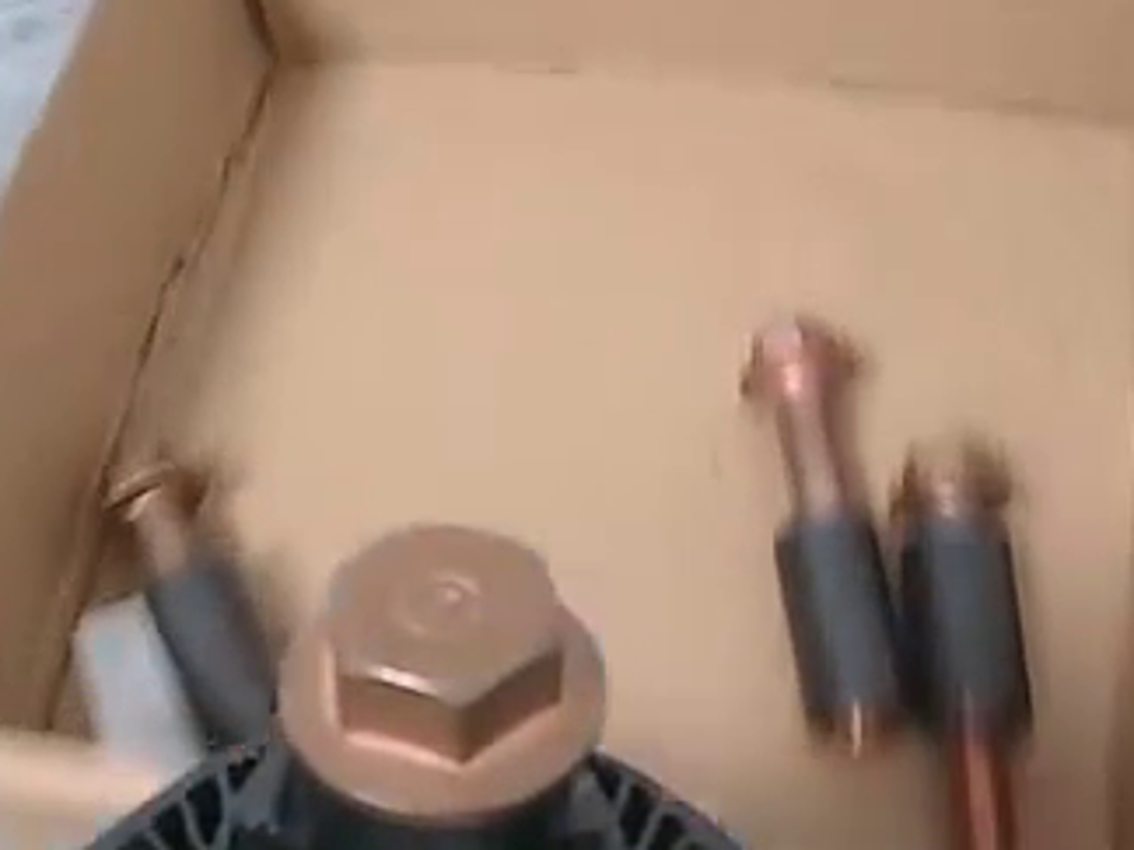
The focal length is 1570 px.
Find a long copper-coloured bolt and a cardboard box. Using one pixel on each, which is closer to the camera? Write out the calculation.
Long copper-coloured bolt: at (957, 557), depth ≈ 26.8 cm
Cardboard box: at (474, 99), depth ≈ 34.1 cm
Comparison: 26.8 < 34.1
Answer: long copper-coloured bolt
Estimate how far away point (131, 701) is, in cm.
28.1
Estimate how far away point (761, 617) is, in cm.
28.3
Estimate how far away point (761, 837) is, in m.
0.265
